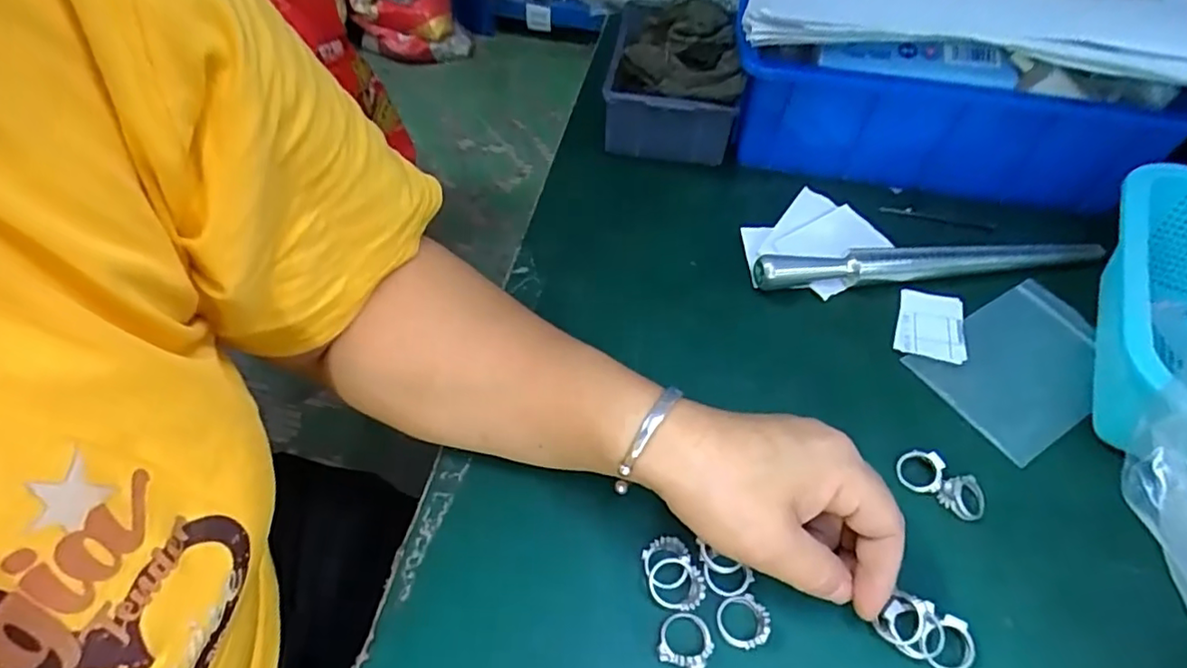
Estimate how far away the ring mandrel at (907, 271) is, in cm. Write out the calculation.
Edge pixels: (750, 275), (1103, 249)
Actual size: about 22.6 cm
Size in the image = sqrt((1103 - 750)^2 + (275 - 249)^2) = 354 px
Focal length: about 610 px
Distance = focal length * actual size / size in the image = 610 * 22.6 / 354 = 38.9 cm
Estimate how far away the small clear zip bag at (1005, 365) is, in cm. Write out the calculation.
Edge pixels: (968, 315), (1084, 419)
Actual size: about 9.1 cm
Size in the image = sqrt((1084 - 968)^2 + (419 - 315)^2) = 156 px
Distance = focal length * actual size / size in the image = 610 * 9.1 / 156 = 35.6 cm
